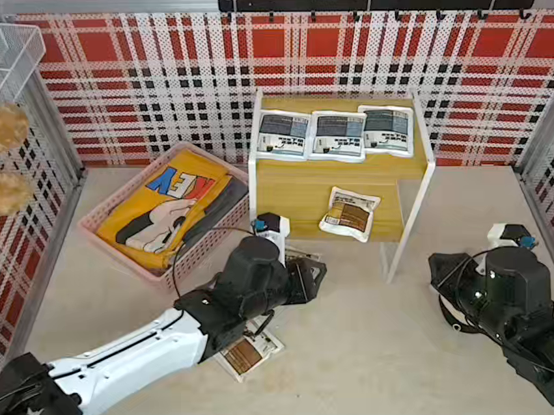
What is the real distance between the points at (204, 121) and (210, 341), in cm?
72.4
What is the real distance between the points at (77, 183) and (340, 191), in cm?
71.2
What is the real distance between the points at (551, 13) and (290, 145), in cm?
62.8
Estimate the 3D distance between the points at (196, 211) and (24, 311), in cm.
43.1
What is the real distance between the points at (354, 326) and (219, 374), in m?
0.284
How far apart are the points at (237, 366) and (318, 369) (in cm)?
15.3
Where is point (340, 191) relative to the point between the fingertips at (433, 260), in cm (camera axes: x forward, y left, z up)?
19.3, 12.6, 12.0
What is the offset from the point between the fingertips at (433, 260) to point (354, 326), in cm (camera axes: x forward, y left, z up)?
19.5, 9.8, -15.4
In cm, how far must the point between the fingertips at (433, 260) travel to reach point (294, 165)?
27.3
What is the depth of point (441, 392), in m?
0.877
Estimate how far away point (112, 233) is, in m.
1.026
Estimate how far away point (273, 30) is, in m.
0.987
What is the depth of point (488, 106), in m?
1.147
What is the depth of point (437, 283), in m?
0.660
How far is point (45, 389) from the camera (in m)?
0.458
